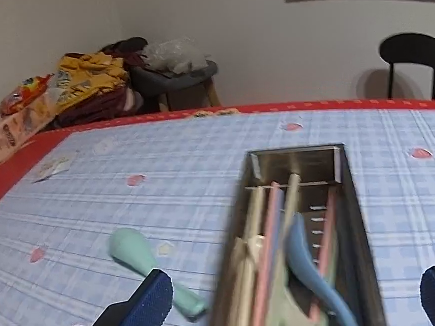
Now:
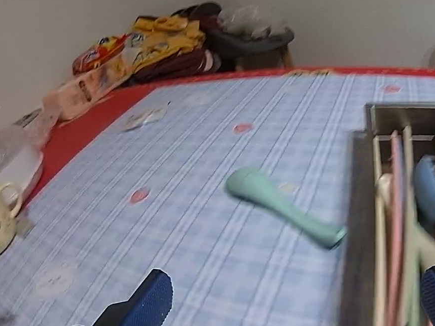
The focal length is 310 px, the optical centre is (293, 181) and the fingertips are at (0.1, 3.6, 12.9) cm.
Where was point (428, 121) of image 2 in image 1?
[324, 162]
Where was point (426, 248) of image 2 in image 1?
[292, 320]
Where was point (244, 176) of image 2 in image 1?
[122, 236]
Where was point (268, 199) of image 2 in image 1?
[139, 263]
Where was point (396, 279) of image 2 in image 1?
out of view
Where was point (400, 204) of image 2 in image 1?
[268, 268]
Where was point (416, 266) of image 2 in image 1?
out of view
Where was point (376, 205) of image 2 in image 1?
[241, 270]
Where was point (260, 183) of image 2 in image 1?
[135, 245]
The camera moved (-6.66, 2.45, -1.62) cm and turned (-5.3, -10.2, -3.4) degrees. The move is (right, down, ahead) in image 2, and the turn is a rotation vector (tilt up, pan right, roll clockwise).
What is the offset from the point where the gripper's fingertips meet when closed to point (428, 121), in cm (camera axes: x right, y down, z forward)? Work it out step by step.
Same point in image 1: (324, 162)
Lens distortion: too large to triangulate
Depth ≈ 31.1 cm
Right of the camera ≈ 14.7 cm
Down from the camera ≈ -6.6 cm
Offset = (right, down, depth) − fingertips = (14.7, -6.6, 31.1) − (0.1, 3.6, 12.9) = (14.6, -10.2, 18.2) cm
Between the fingers? no
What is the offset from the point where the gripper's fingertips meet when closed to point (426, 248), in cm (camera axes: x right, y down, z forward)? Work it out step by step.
Same point in image 1: (292, 320)
Lens distortion: too large to triangulate
Depth ≈ 19.9 cm
Right of the camera ≈ 9.3 cm
Down from the camera ≈ 4.6 cm
Offset = (right, down, depth) − fingertips = (9.3, 4.6, 19.9) − (0.1, 3.6, 12.9) = (9.2, 1.0, 7.0) cm
Between the fingers? no
